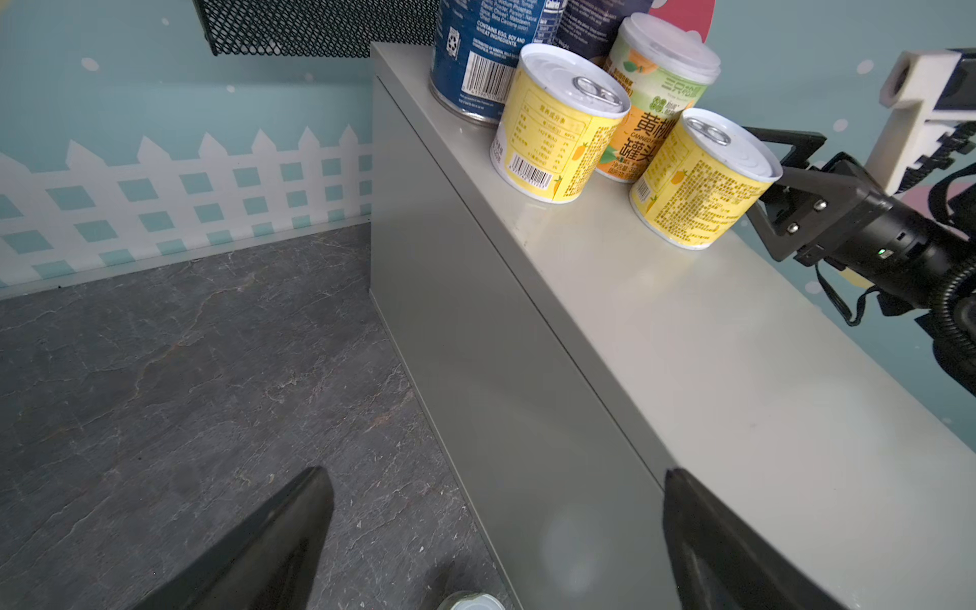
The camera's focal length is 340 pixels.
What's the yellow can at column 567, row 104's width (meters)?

About 0.068m.

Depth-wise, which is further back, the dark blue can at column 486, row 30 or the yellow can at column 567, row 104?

The dark blue can.

